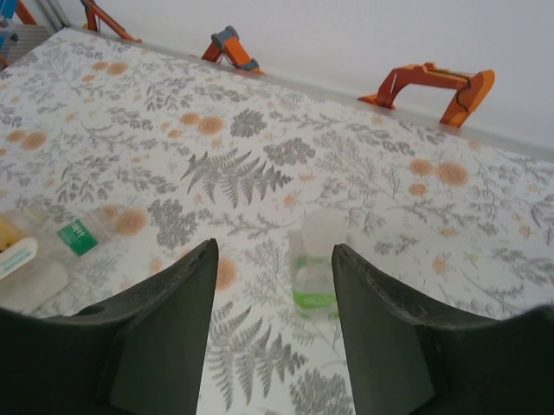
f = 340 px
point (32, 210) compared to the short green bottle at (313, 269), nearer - The short green bottle at (313, 269).
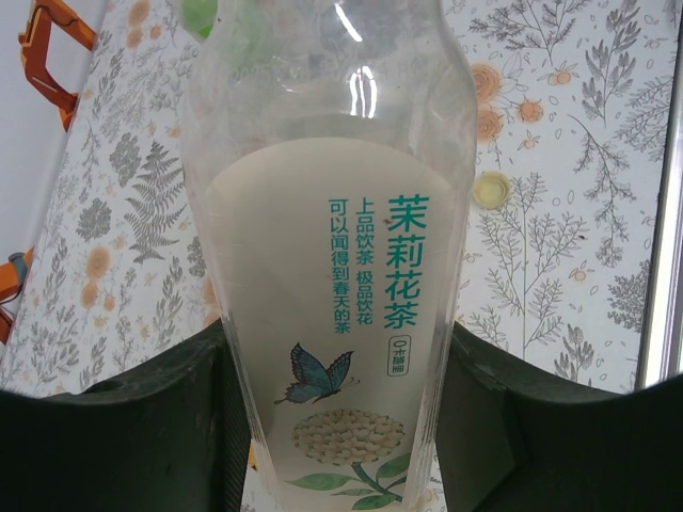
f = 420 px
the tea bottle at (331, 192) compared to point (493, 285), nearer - The tea bottle at (331, 192).
